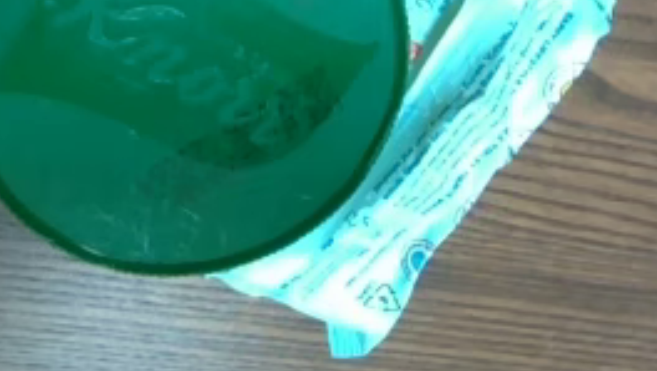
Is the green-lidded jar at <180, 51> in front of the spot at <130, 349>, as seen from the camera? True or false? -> true
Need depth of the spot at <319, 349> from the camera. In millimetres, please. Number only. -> 252
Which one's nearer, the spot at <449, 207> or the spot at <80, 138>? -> spot at <80, 138>
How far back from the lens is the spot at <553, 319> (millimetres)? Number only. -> 274
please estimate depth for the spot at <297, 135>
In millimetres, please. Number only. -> 122
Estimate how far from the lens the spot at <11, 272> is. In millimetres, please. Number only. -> 210
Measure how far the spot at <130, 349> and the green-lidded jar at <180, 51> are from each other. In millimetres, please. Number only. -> 143
